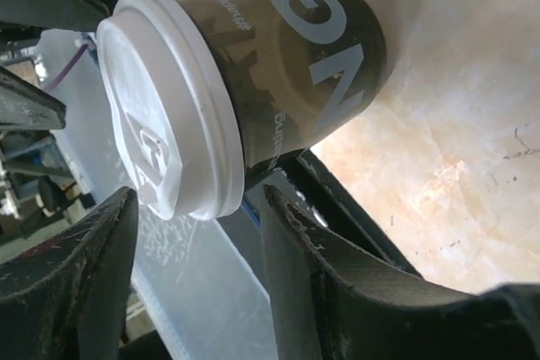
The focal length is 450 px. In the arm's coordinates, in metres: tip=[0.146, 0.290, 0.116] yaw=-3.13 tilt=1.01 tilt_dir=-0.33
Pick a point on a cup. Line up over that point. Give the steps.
Cup: at (241, 67)
Spot straight below the gripper: (198, 197)
Offset right in the picture ~ -0.004 m
Offset up in the picture ~ 0.041 m
Picture right, in the arm's axes = (cos(yaw), sin(yaw)) = (cos(-3.13), sin(-3.13)) = (-1.000, -0.012)
Picture up, in the arm's axes = (-sin(yaw), cos(yaw)) = (0.012, -1.000)
Move = offset right * picture right + offset up * picture up = -0.004 * (-1.000, -0.012) + 0.041 * (0.012, -1.000) = (0.004, -0.041) m
Target = tip + move = (0.146, 0.290) + (0.004, -0.041) = (0.150, 0.249) m
Length of the move = sqrt(0.004**2 + (-0.041)**2) = 0.041 m
Lined up to begin with (within 0.02 m)? 0.041 >= 0.02, so no
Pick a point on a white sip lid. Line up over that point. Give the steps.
White sip lid: at (175, 122)
Spot straight below the gripper: (198, 197)
Offset right in the picture ~ -0.006 m
Offset up in the picture ~ 0.028 m
Picture right, in the arm's axes = (cos(yaw), sin(yaw)) = (cos(-3.13), sin(-3.13)) = (-1.000, -0.012)
Picture up, in the arm's axes = (-sin(yaw), cos(yaw)) = (0.012, -1.000)
Move = offset right * picture right + offset up * picture up = -0.006 * (-1.000, -0.012) + 0.028 * (0.012, -1.000) = (0.006, -0.028) m
Target = tip + move = (0.146, 0.290) + (0.006, -0.028) = (0.152, 0.262) m
Length of the move = sqrt(0.006**2 + (-0.028)**2) = 0.029 m
Lined up to begin with (within 0.02 m)? 0.029 >= 0.02, so no
